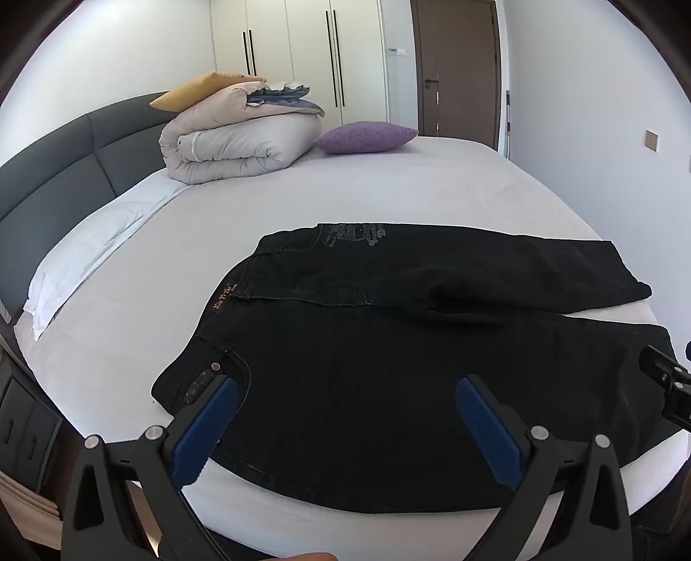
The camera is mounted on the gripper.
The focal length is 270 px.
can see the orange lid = false
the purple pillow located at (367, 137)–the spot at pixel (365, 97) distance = 1404 millimetres
